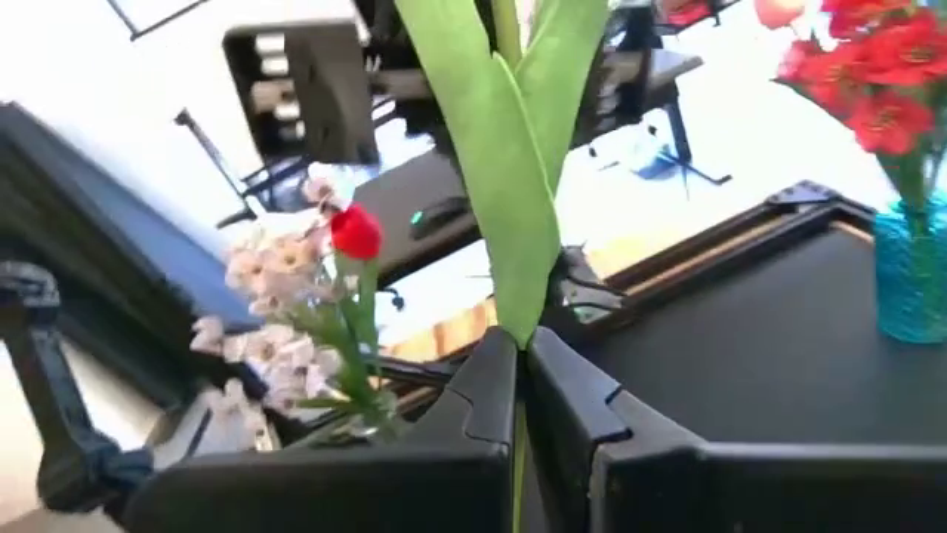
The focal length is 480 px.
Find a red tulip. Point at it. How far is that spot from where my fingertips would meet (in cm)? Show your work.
Where the fingertips would meet: pixel (530, 349), depth ≈ 10.9 cm
Red tulip: pixel (352, 224), depth ≈ 36.3 cm
Forward = object depth − fingertip depth = 36.3 − 10.9 = 25.4 cm
Right of the fingertips ≈ -10.9 cm
Down from the fingertips ≈ -5.1 cm
Distance = √(forward² + right² + down²) = √(25.4² + (-10.9)² + (-5.1)²) = 28.1 cm
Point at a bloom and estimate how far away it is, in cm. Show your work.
Location: (890, 119)
Opposite edges: (865, 99), (914, 145)
Span in pixels = √((914 − 865)² + (145 − 99)²) = 67 px
Real span ≈ 3.4 cm
Distance from the camera = focal length × real span ÷ span in pixels = 480 × 3.4 ÷ 67 = 24.4 cm
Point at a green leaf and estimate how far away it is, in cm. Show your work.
Location: (471, 80)
Opposite edges: (463, 172), (537, 148)
Span in pixels = √((537 − 463)² + (172 − 148)²) = 78 px
Real span ≈ 1.7 cm
Distance from the camera = focal length × real span ÷ span in pixels = 480 × 1.7 ÷ 78 = 10.5 cm
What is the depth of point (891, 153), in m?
0.26
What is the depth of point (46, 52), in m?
2.48
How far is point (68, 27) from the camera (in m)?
2.46
